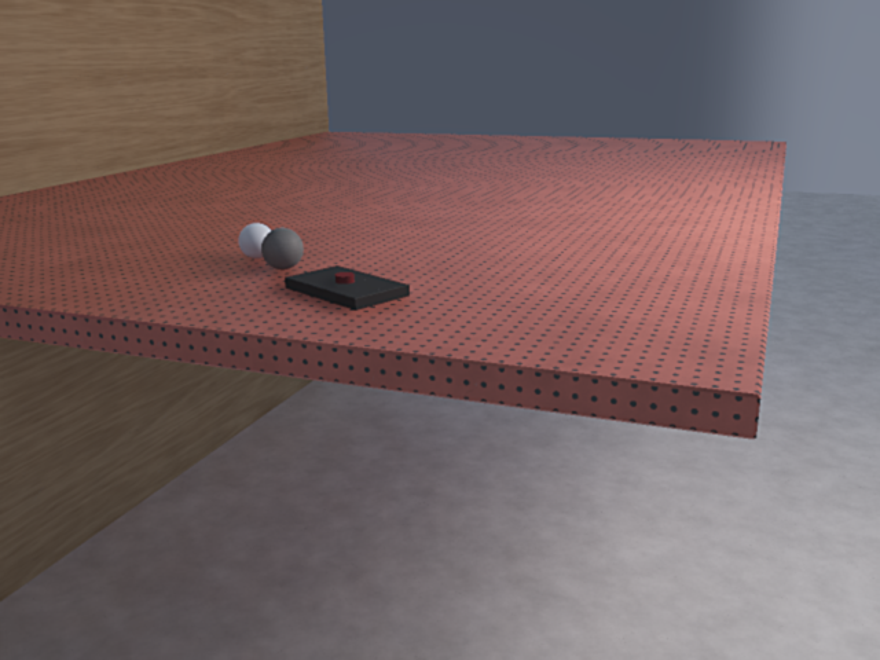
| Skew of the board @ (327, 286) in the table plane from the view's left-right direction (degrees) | 46 |
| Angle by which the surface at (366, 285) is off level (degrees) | 0 |
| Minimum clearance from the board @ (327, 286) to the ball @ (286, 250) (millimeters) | 39 |
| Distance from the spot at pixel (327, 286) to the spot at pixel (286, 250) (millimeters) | 98 |
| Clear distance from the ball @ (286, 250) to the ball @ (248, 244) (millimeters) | 21 |
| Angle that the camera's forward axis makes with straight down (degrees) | 72 |
